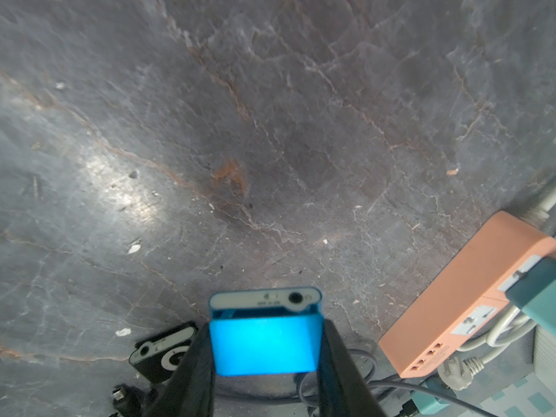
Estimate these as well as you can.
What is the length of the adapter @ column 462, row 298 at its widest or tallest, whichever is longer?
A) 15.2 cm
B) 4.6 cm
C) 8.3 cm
A)
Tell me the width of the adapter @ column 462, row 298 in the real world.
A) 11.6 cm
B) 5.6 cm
B)
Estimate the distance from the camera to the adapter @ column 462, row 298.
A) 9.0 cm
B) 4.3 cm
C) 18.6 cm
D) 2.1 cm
C)
